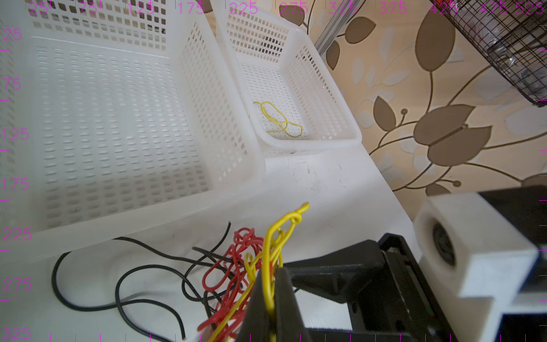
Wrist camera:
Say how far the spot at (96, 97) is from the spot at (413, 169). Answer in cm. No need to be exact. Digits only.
76

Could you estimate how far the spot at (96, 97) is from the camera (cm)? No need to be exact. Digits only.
27

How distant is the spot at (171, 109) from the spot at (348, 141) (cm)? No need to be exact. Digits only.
33

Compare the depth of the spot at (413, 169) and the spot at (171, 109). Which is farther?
spot at (413, 169)

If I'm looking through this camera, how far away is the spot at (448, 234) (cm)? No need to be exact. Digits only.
8

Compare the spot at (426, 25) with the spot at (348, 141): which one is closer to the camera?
spot at (348, 141)

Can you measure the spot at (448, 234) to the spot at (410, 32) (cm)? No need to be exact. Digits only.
66

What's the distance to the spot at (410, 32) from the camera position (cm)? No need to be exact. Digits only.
52

